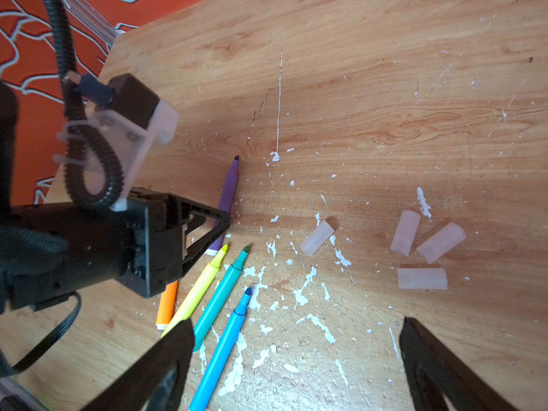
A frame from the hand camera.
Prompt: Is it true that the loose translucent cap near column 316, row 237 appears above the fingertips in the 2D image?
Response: Yes.

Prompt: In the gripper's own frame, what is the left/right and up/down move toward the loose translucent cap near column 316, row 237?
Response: You'd move 1.7 centimeters to the right and 4.7 centimeters down.

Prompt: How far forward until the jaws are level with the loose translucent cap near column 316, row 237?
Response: About 13.0 centimeters along the axis.

